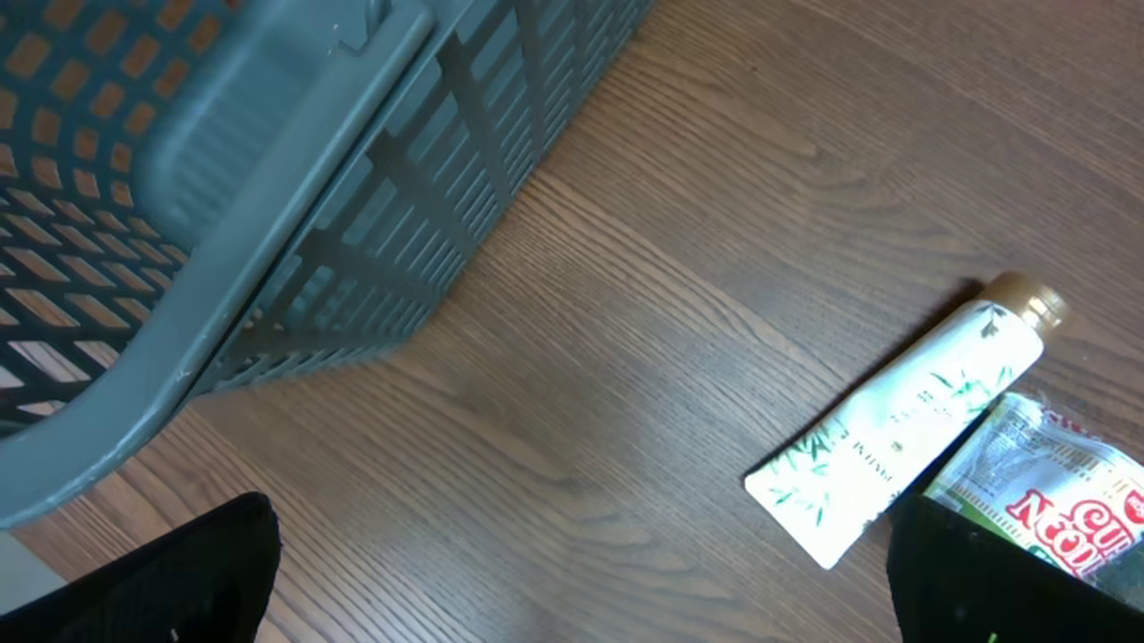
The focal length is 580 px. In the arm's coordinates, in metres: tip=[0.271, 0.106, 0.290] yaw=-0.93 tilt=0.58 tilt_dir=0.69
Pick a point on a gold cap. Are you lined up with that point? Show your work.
Gold cap: pixel (1030, 300)
Going straight down, the gripper lands at: (585, 426)
Gap right in the image: about 0.266 m
Gap up in the image: about 0.079 m
Image right, in the arm's axes = (cos(yaw), sin(yaw)) = (cos(-0.93), sin(-0.93)) = (0.598, -0.802)
Image up, in the arm's axes = (-sin(yaw), cos(yaw)) = (0.802, 0.598)
Move = gap right * image right + gap up * image up = 0.266 * (0.598, -0.802) + 0.079 * (0.802, 0.598) = (0.222, -0.166) m
New position = tip + move = (0.271, 0.106) + (0.222, -0.166) = (0.493, -0.060) m
Length of the move = sqrt(0.222^2 + (-0.166)^2) = 0.277 m
Lined up (within 0.02 m)? 0.277 >= 0.02, so no
